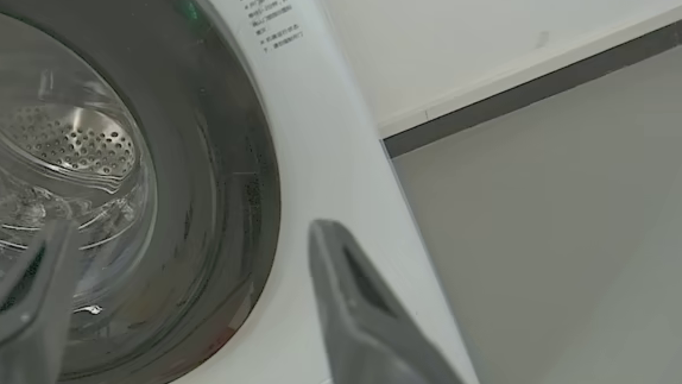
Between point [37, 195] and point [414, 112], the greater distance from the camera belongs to point [414, 112].
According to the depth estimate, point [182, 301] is 496 mm from the camera.
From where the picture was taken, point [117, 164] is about 512 mm away.
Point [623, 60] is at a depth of 1131 mm.
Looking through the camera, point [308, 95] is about 446 mm away.
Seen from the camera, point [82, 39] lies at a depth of 377 mm.
